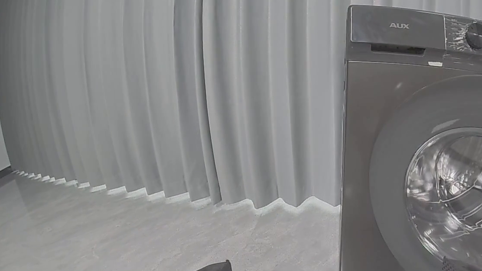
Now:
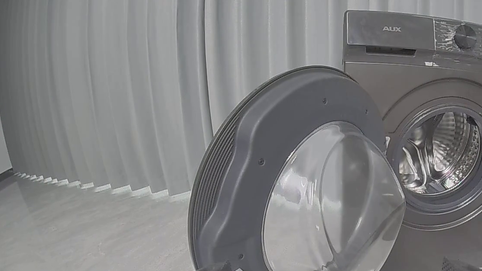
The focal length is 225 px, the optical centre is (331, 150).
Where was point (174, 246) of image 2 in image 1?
[169, 250]
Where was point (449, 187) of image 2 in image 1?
[455, 194]
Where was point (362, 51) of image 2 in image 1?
[367, 49]
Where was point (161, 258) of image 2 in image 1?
[155, 263]
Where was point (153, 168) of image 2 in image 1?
[148, 169]
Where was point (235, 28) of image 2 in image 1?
[234, 26]
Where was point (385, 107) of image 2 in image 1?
[391, 110]
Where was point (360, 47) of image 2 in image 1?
[364, 44]
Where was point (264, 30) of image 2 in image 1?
[264, 28]
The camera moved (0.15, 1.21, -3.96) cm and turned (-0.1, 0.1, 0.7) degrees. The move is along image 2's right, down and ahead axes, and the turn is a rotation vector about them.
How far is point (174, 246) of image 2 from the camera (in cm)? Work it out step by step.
Match in image 1: (169, 250)
Lens distortion: too large to triangulate
Depth by eye ~ 84.2 cm
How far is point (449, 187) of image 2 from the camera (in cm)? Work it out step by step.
Match in image 1: (455, 194)
Lens distortion: too large to triangulate
Depth by eye ~ 71.6 cm
